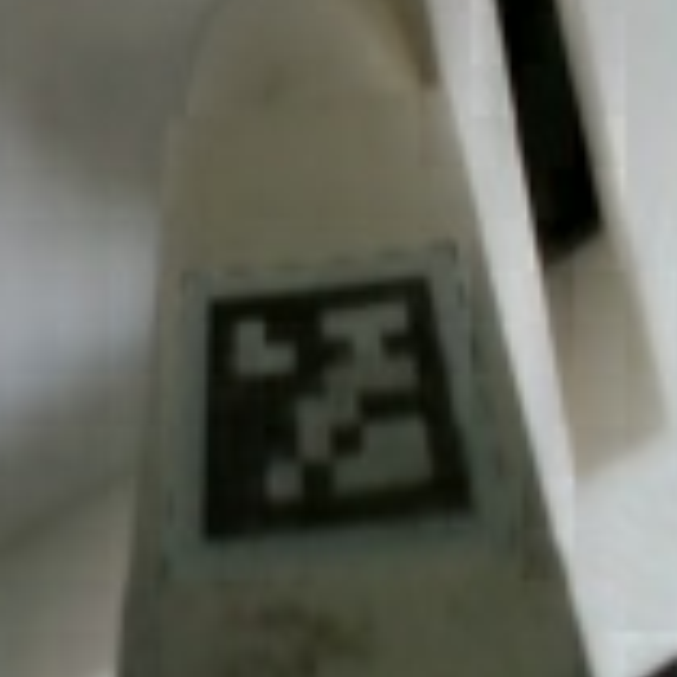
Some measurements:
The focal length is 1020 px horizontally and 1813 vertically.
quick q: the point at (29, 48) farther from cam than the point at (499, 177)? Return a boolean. True
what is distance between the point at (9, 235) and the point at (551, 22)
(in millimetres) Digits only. 74
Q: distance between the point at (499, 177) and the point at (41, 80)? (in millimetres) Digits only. 63
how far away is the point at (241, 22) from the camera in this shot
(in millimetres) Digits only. 121
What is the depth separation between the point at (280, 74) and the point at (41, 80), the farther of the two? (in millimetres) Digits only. 21
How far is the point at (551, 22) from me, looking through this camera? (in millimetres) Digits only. 125
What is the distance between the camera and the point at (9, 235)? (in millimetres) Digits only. 138
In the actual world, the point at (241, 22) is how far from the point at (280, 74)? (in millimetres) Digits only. 13
